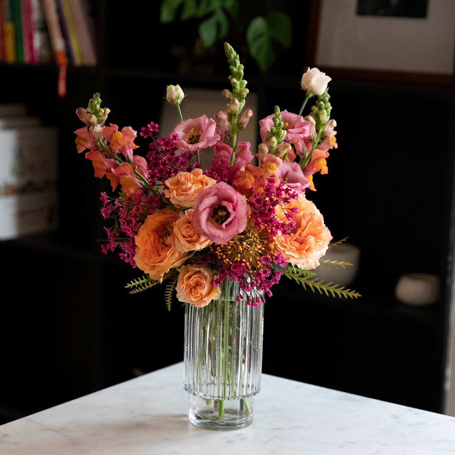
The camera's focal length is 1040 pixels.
> I'm wondering whether the clear glass vase at (x=223, y=360) is less wide than 0.18 meters. Return a boolean.
true
> narrower than 0.2 meters, the orange rose at (x=304, y=235)? Return a boolean.
true
> Can I get the width of the white object on shelf at (x=417, y=288)?
approximately 0.08 meters
> Would you mind estimating how wide the flower arrangement is?
approximately 0.33 meters
> Which lies at the greater depth: the white object on shelf at (x=417, y=288) or the green stem at (x=225, y=358)?
the white object on shelf
> Length of the clear glass vase at (x=223, y=360)?
approximately 0.20 meters
